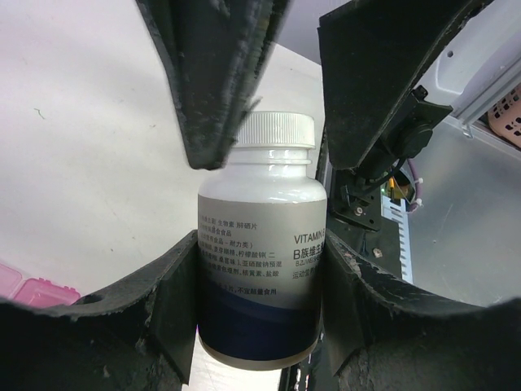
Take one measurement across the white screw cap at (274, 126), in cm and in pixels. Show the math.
True span: about 1.1 cm
Edges: (274, 146), (275, 112)
Apparent span = sqrt((275 - 274)^2 + (146 - 112)^2) = 34 px
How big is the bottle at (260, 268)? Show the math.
True span: about 8.5 cm
Edges: (257, 369), (265, 112)
Apparent span = sqrt((265 - 257)^2 + (369 - 112)^2) = 257 px
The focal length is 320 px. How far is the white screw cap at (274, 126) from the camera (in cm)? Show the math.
Distance from the camera = focal length * true span / apparent span = 320 * 1.1 / 34 = 10.4 cm
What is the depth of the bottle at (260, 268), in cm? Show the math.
Distance from the camera = focal length * true span / apparent span = 320 * 8.5 / 257 = 10.6 cm
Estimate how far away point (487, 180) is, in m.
0.565
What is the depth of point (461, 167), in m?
0.561
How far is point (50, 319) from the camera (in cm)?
4.2
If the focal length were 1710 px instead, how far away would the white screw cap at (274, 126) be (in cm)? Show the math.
Distance from the camera = focal length * true span / apparent span = 1710 * 1.1 / 34 = 55.3 cm
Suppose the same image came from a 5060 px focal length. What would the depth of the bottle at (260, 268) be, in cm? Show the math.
Distance from the camera = focal length * true span / apparent span = 5060 * 8.5 / 257 = 167.4 cm
